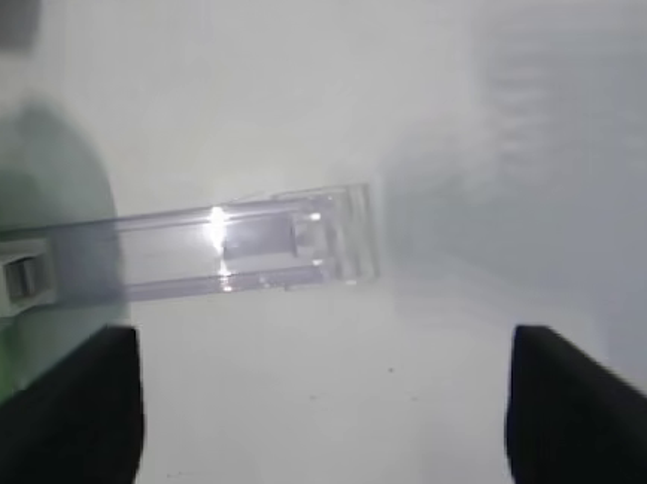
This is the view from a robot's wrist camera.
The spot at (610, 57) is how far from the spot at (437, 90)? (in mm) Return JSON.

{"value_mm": 63}

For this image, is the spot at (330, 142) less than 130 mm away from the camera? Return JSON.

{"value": false}

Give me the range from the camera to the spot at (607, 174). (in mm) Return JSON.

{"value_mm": 271}

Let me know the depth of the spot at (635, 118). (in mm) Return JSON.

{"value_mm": 267}

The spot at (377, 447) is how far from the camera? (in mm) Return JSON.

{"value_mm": 296}

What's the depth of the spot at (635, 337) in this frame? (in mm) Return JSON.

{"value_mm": 280}

